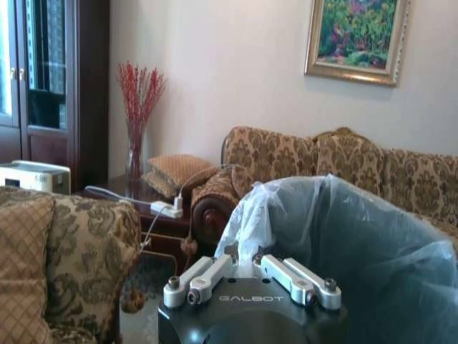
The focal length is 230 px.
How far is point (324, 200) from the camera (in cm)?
26.1
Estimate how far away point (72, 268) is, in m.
0.746
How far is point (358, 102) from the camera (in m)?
2.023
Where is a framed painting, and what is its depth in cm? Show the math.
Pixel: (356, 35)
Edge pixels: (310, 30), (402, 43)
Span in the image = √((402 - 310)² + (43 - 30)²) = 93 px
True span ≈ 77.3 cm
Distance from the camera = focal length · true span / span in the image = 230 · 77.3 / 93 = 191.2 cm
